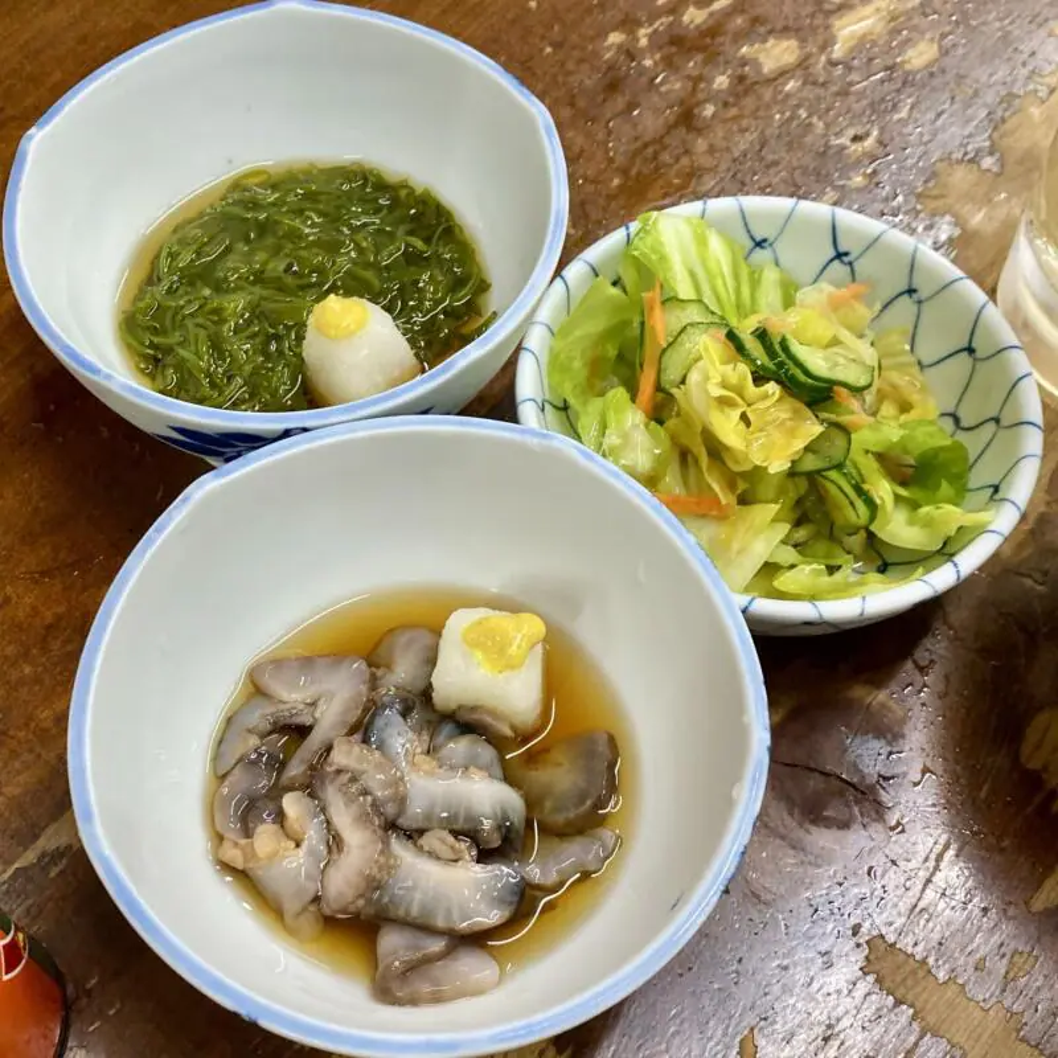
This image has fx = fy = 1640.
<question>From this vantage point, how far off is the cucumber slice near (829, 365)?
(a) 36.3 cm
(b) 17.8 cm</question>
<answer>a</answer>
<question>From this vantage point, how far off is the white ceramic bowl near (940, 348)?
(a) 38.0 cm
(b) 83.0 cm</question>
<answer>a</answer>
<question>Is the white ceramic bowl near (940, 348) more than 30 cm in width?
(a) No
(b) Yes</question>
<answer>a</answer>
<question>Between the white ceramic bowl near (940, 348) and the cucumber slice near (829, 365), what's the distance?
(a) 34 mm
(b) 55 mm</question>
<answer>a</answer>
